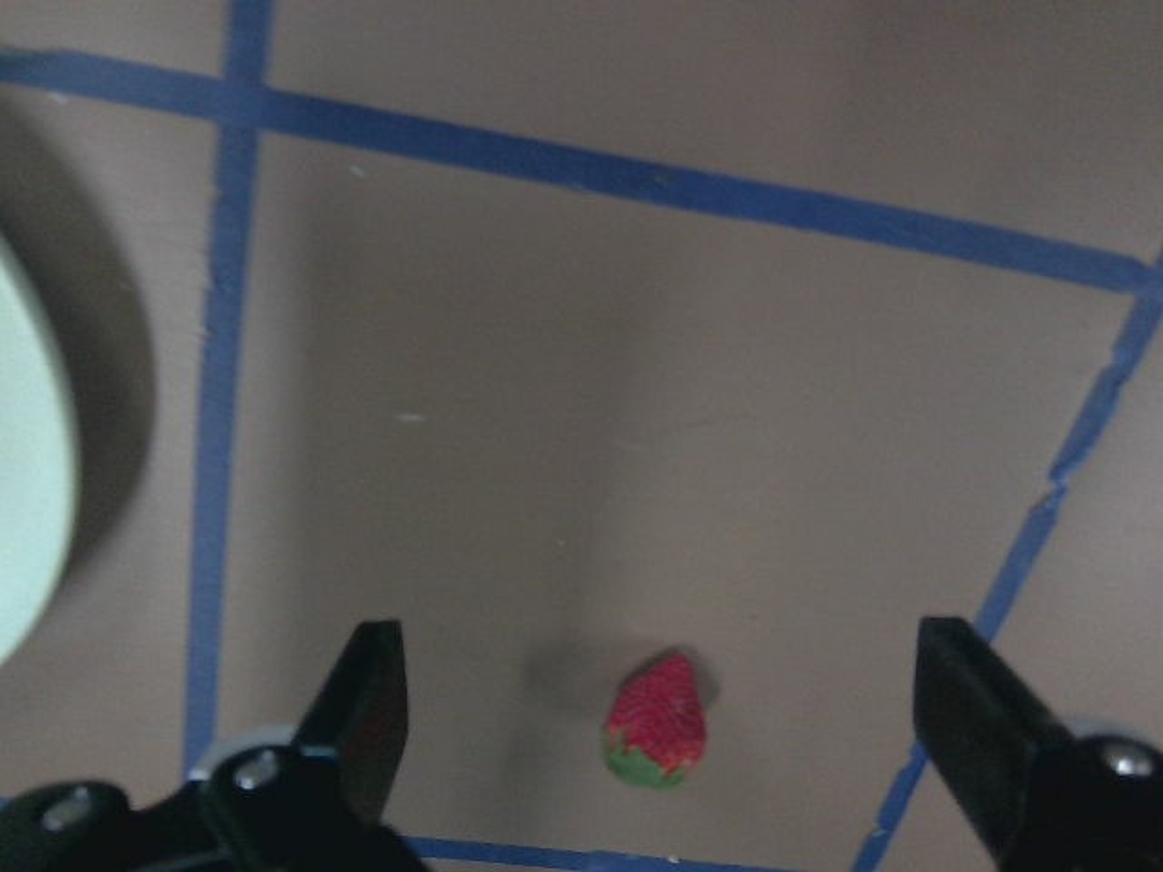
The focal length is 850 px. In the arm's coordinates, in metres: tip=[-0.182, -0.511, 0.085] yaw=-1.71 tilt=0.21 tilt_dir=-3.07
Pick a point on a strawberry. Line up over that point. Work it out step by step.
Strawberry: pixel (656, 731)
Where the gripper would land: (628, 446)
Offset right in the picture: about 0.007 m
Offset up in the picture: about -0.083 m
Picture right, in the arm's axes = (cos(yaw), sin(yaw)) = (cos(-1.71), sin(-1.71)) = (-0.139, -0.990)
Picture up, in the arm's axes = (-sin(yaw), cos(yaw)) = (0.990, -0.139)
Move = offset right * picture right + offset up * picture up = 0.007 * (-0.139, -0.990) + (-0.083) * (0.990, -0.139) = (-0.083, 0.005) m
Target = tip + move = (-0.182, -0.511) + (-0.083, 0.005) = (-0.265, -0.506) m
Distance to move = sqrt((-0.083)^2 + 0.005^2) = 0.083 m
Lined up already (within 0.02 m)? 0.083 >= 0.02, so no
